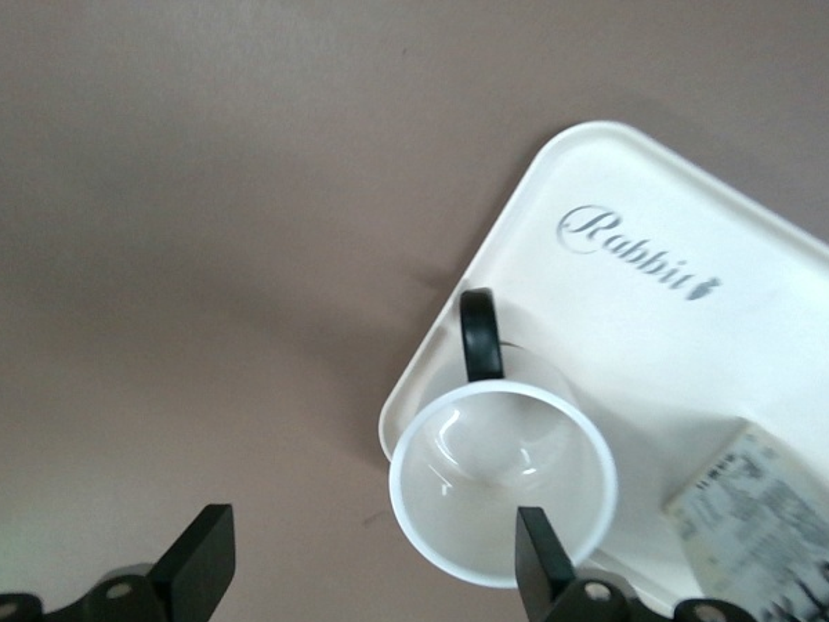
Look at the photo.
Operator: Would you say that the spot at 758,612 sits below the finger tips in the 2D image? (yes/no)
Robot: yes
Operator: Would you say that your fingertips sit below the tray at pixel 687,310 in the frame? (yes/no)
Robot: yes
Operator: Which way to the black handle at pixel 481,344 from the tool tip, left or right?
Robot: right
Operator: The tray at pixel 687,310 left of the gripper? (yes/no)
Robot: no
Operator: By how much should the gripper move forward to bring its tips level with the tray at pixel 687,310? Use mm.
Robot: roughly 121 mm
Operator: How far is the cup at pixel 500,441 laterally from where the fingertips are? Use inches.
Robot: right: 2.5 in
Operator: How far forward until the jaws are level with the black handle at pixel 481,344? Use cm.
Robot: roughly 6.6 cm
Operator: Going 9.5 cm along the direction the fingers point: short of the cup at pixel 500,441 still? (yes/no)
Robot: yes
